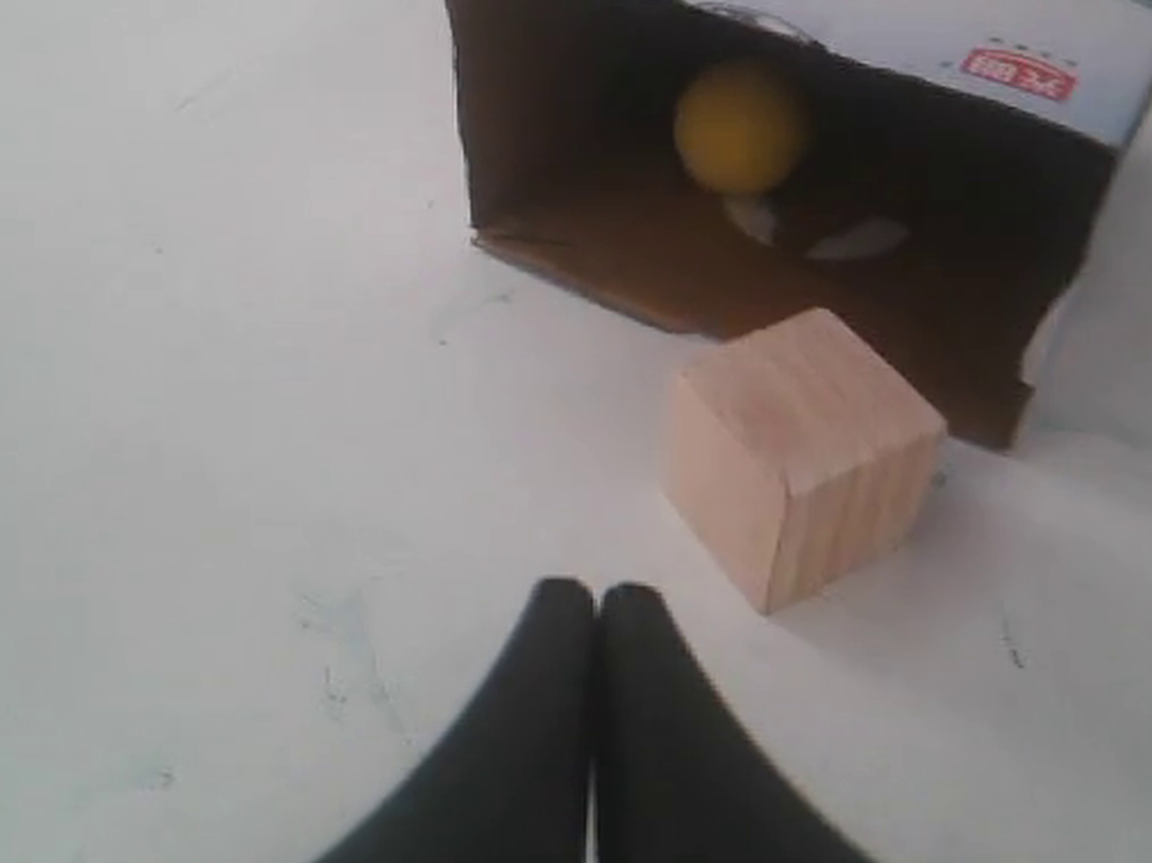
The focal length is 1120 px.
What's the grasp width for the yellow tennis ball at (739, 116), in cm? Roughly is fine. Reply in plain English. Side to side, the width of the yellow tennis ball at (739, 116) is about 6 centimetres.
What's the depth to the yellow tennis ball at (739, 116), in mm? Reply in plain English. The z-distance from the camera to the yellow tennis ball at (739, 116) is 451 millimetres.
